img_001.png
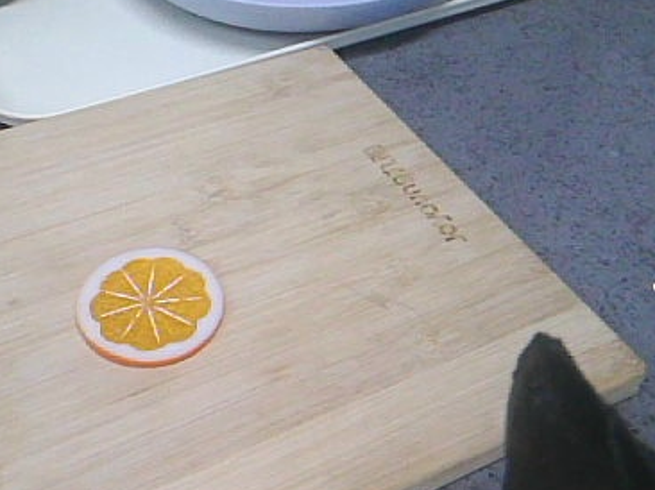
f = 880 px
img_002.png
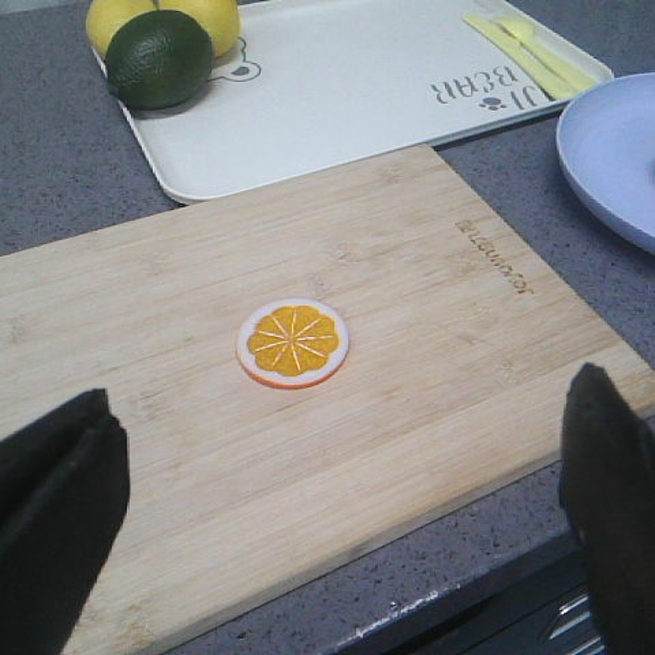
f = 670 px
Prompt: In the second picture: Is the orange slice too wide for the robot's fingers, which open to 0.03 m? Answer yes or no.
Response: yes

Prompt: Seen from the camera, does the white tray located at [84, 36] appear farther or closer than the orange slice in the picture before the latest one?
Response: farther

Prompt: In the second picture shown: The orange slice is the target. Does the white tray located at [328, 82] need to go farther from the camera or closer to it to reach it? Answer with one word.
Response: closer

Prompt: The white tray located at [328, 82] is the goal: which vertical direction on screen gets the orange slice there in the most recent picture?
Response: up

